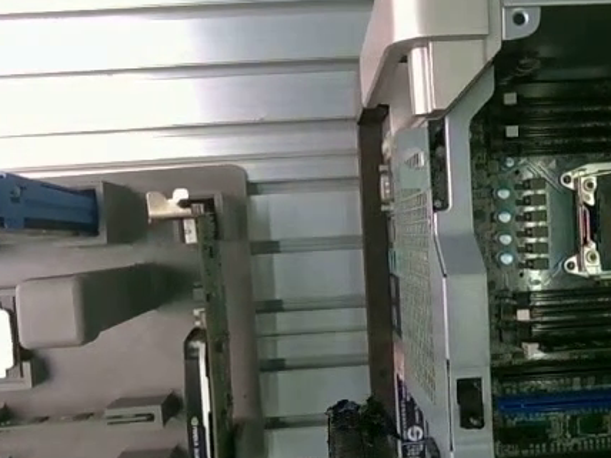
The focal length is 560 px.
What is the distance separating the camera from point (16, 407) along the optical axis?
14.67 inches

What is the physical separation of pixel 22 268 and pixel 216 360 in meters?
0.158

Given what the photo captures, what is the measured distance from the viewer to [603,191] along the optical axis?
35.4 centimetres

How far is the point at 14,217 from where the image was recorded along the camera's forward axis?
0.832ft

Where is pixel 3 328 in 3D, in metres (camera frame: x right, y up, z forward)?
(-0.190, -0.063, 0.360)

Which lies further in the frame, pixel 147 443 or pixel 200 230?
pixel 147 443

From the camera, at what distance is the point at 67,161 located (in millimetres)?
384

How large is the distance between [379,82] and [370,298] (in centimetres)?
14.5

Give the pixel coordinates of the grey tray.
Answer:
(63, 237)

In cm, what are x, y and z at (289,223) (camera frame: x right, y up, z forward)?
(-1.1, 0.4, 38.0)

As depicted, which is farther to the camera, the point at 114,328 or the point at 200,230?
the point at 114,328

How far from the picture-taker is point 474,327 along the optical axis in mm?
208

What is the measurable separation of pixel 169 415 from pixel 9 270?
0.464 feet

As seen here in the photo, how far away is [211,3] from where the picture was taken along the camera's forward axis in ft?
1.255

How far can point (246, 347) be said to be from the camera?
1.224 ft

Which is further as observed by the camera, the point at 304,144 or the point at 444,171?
the point at 304,144

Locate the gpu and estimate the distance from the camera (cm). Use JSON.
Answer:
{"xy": [207, 280], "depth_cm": 30.1}

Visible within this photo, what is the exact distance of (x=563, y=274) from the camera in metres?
0.355

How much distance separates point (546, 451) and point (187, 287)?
260 millimetres
